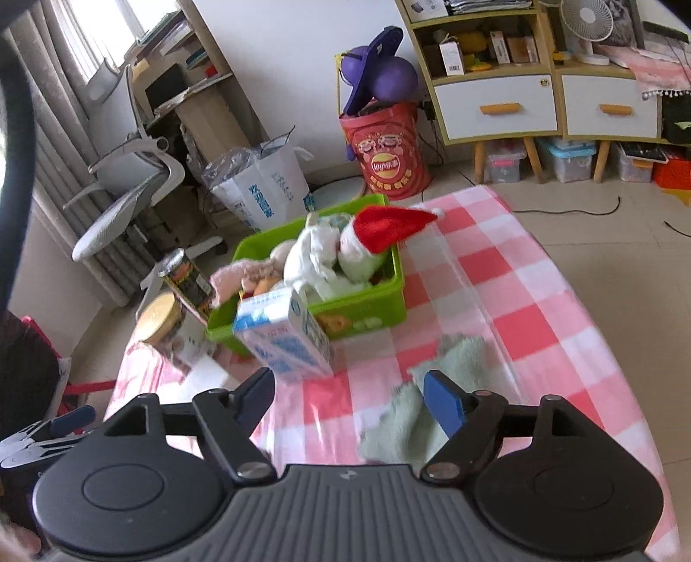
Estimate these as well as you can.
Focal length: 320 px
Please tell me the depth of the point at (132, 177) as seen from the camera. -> Roughly 107.2 centimetres
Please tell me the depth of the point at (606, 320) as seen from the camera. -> Roughly 54.0 centimetres
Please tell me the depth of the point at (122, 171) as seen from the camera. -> Roughly 105.1 centimetres
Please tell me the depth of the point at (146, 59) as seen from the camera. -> Roughly 111.6 centimetres
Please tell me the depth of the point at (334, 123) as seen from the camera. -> Roughly 120.4 centimetres
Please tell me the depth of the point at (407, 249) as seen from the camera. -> Roughly 44.2 centimetres
